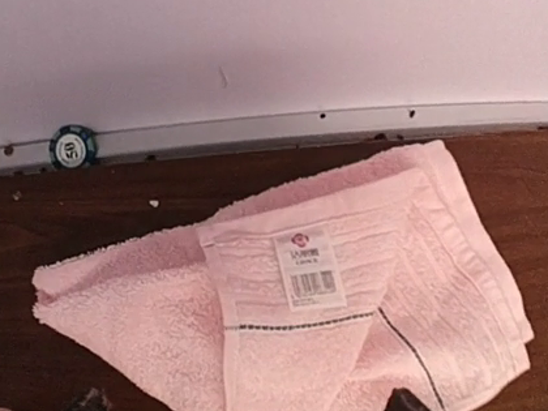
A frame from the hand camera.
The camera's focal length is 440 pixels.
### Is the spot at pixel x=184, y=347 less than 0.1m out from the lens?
Nope

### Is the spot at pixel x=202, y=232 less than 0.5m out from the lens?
Yep

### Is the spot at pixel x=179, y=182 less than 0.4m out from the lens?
Yep

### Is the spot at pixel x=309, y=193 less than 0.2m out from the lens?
Nope

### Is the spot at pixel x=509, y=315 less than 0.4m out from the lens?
Yep

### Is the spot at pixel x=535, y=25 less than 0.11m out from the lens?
Nope

